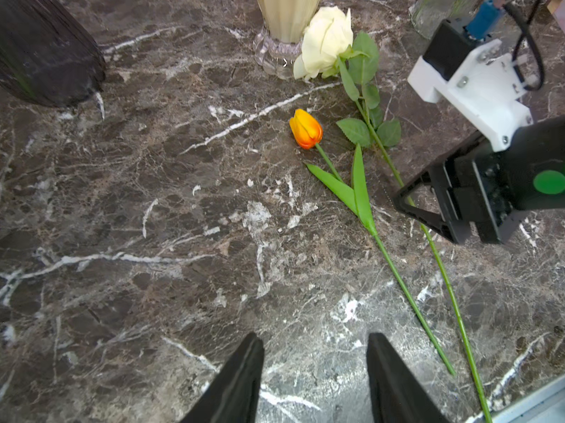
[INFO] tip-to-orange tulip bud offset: Left: 9 millimetres, up: 40 millimetres, forward: 231 millimetres
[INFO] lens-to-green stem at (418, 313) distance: 275 millimetres
